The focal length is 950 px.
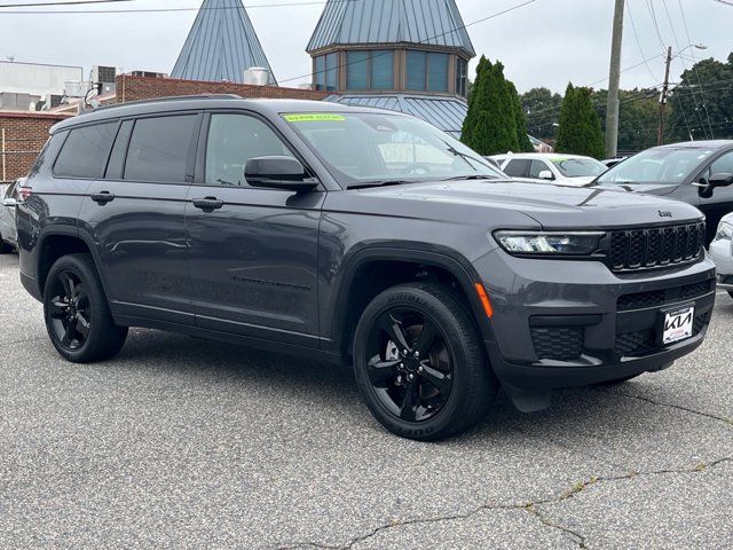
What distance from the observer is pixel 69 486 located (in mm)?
4254

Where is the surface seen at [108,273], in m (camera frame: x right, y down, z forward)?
(-1.76, -0.01, 6.46)

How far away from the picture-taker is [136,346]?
751 cm

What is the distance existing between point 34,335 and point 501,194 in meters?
4.85

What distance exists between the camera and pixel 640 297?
4.57m

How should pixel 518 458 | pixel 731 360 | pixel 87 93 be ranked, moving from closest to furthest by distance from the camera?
pixel 518 458, pixel 731 360, pixel 87 93

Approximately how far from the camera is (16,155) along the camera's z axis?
29.9 metres

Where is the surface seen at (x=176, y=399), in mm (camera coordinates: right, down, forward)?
(-1163, 763, 5820)

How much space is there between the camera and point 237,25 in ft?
156

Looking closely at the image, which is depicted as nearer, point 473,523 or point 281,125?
point 473,523

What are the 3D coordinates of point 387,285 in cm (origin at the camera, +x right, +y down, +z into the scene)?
(11, 6, 514)

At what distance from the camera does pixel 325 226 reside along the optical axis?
5098 millimetres

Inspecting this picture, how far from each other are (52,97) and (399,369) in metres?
49.8

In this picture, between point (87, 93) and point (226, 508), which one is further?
point (87, 93)

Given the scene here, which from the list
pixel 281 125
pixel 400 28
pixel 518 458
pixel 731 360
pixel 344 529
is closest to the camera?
pixel 344 529

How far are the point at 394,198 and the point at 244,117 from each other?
4.61 feet

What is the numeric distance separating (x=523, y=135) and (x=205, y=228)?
26764 millimetres

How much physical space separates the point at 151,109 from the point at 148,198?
738 millimetres

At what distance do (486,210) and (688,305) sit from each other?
1.23 metres

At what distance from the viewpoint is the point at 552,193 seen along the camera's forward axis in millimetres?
4977

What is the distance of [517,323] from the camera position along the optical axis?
173 inches

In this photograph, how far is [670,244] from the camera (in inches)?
191

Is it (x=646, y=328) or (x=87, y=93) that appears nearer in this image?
(x=646, y=328)
